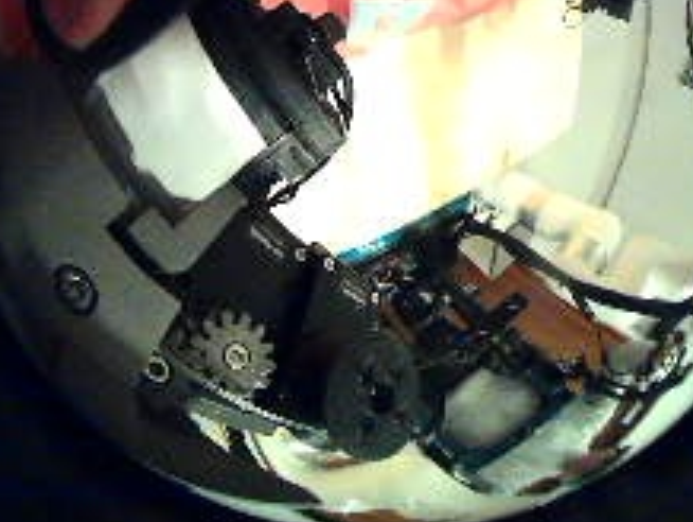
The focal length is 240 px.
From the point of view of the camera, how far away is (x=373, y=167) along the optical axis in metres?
0.307

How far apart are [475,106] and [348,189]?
236 millimetres

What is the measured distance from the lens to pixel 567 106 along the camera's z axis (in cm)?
40.1

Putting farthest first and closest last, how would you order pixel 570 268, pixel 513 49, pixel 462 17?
pixel 570 268
pixel 513 49
pixel 462 17

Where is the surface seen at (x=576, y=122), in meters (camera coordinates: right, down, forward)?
(1.058, -0.436, 0.698)

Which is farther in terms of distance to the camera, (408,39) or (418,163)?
(418,163)

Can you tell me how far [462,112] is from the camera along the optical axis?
0.943 ft

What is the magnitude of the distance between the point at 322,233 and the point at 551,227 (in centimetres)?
40.2

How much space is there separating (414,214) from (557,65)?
0.471 m

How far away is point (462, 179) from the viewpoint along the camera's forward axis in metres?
0.400

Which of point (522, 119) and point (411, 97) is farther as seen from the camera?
point (522, 119)

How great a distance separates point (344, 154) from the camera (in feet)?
0.908

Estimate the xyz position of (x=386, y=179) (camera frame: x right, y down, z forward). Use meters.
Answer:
(0.055, -0.109, 0.332)

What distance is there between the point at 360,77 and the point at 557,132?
0.622 metres

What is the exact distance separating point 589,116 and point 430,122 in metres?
1.044

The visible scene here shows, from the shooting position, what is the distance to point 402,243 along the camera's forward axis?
21.61 inches

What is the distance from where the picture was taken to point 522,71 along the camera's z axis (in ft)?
0.872

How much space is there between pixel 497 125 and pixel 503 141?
0.174 feet

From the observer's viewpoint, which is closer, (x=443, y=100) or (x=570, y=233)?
(x=443, y=100)

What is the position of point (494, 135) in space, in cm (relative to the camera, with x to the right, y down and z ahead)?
(27.0, -19.3, 35.1)

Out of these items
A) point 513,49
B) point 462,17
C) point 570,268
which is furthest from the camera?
point 570,268

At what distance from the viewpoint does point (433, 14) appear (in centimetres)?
15.8

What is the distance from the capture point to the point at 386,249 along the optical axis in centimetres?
54.6
